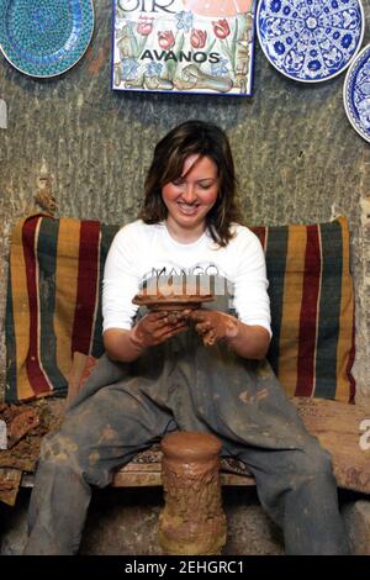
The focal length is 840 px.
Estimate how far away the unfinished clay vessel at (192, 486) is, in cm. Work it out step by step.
Opposite edges: (192, 432), (192, 555)
Physical span ≈ 37.1 cm
Apparent span = 555 - 432 = 123 px
Distance = focal length * physical span / apparent span = 840 * 37.1 / 123 = 253.4 cm
